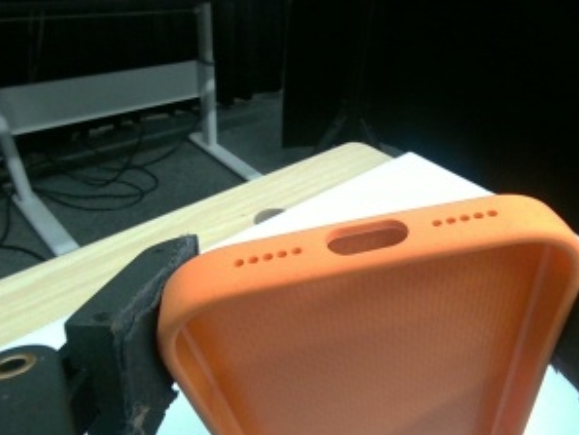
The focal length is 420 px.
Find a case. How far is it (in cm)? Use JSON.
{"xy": [373, 332], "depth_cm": 8.3}
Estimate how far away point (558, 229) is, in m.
0.070
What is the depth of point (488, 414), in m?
0.114
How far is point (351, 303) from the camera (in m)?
0.077
